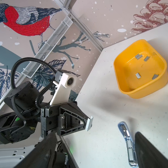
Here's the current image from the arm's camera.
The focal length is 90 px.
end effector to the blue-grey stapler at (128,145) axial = 10.6 centimetres.
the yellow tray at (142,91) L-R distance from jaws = 15.8 centimetres right.
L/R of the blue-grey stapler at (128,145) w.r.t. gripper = Right.
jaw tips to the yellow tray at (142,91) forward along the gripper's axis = 19.7 centimetres.
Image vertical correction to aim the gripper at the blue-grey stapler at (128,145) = Down.
